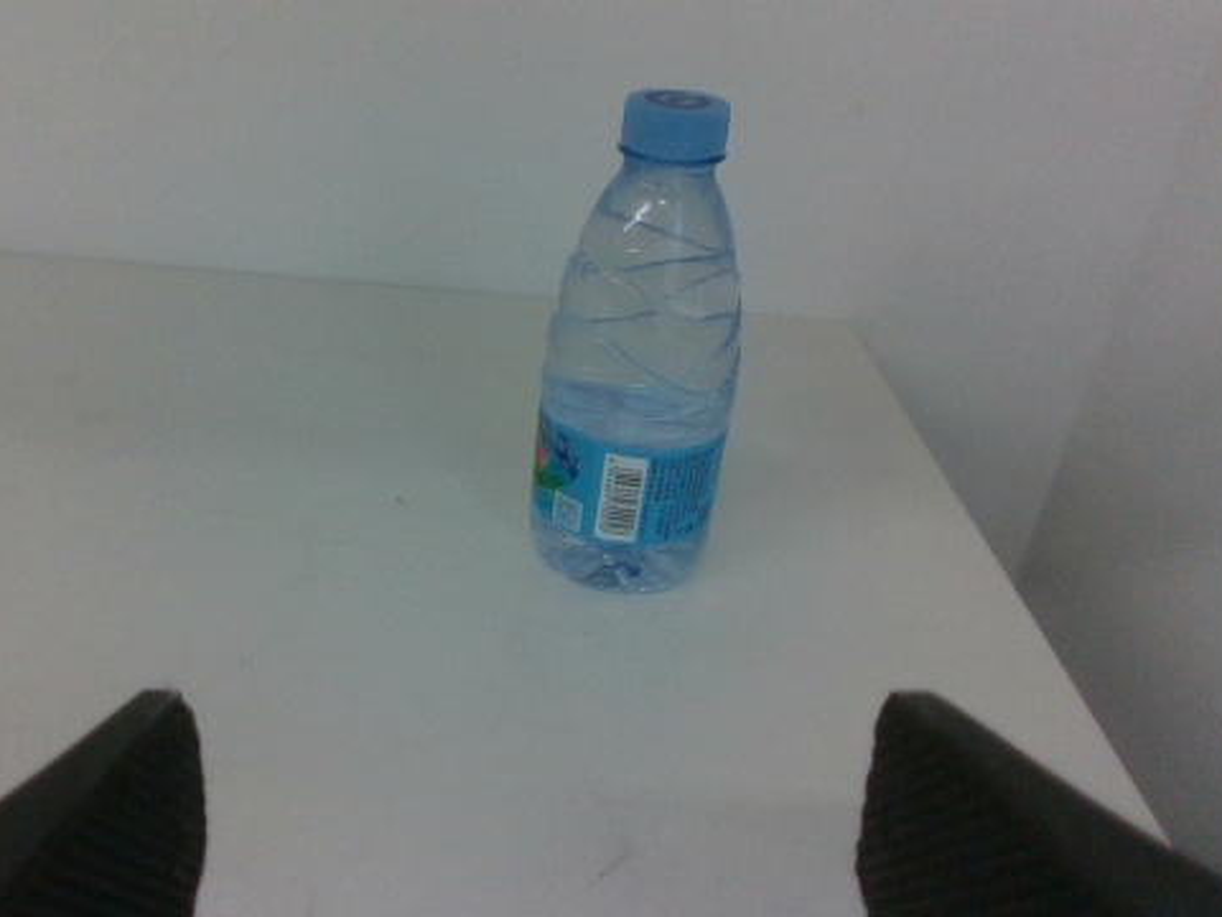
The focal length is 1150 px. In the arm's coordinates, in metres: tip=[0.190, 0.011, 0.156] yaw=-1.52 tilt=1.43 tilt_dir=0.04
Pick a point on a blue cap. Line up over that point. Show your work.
Blue cap: pixel (675, 118)
Going straight down, the gripper lands: below the image
Offset right in the image ~ 0.051 m
Offset up in the image ~ 0.265 m
Image right, in the arm's axes = (cos(yaw), sin(yaw)) = (cos(-1.52), sin(-1.52)) = (0.051, -0.999)
Image up, in the arm's axes = (-sin(yaw), cos(yaw)) = (0.999, 0.051)
Move = offset right * image right + offset up * image up = 0.051 * (0.051, -0.999) + 0.265 * (0.999, 0.051) = (0.267, -0.037) m
Goal = tip + move = (0.190, 0.011) + (0.267, -0.037) = (0.457, -0.026) m
Distance to move = sqrt(0.267**2 + (-0.037)**2) = 0.270 m
Lined up before the move (within 0.02 m)? 0.270 >= 0.02, so no
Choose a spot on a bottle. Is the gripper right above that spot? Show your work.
Bottle: pixel (642, 360)
Going straight down, the gripper lands: below the image
Offset right in the image ~ 0.050 m
Offset up in the image ~ 0.253 m
Image right, in the arm's axes = (cos(yaw), sin(yaw)) = (cos(-1.52), sin(-1.52)) = (0.051, -0.999)
Image up, in the arm's axes = (-sin(yaw), cos(yaw)) = (0.999, 0.051)
Move = offset right * image right + offset up * image up = 0.050 * (0.051, -0.999) + 0.253 * (0.999, 0.051) = (0.255, -0.037) m
Goal = tip + move = (0.190, 0.011) + (0.255, -0.037) = (0.445, -0.026) m
Distance to move = sqrt(0.255**2 + (-0.037)**2) = 0.258 m
Lined up (within 0.02 m)? 0.258 >= 0.02, so no
